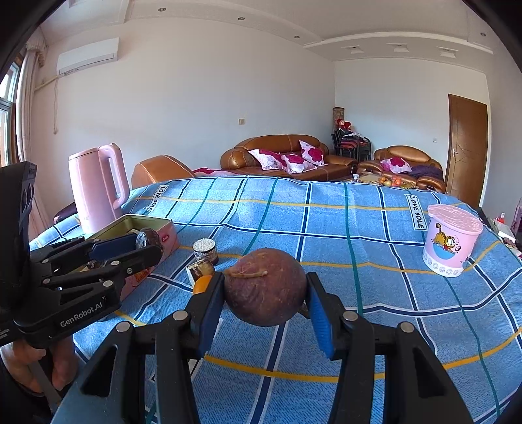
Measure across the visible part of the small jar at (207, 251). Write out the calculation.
True span ≈ 3.1 cm
Endpoints: (194, 255), (216, 250)
Apparent span = sqrt((216 - 194)^2 + (255 - 250)^2) = 23 px
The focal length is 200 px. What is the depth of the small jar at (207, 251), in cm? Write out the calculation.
Distance from the camera = focal length * true span / apparent span = 200 * 3.1 / 23 = 27.0 cm
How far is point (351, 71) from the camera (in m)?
3.104
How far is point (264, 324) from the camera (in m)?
0.099
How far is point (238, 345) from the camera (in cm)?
16.1
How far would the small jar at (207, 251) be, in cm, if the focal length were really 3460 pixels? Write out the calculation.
Distance from the camera = focal length * true span / apparent span = 3460 * 3.1 / 23 = 466.3 cm
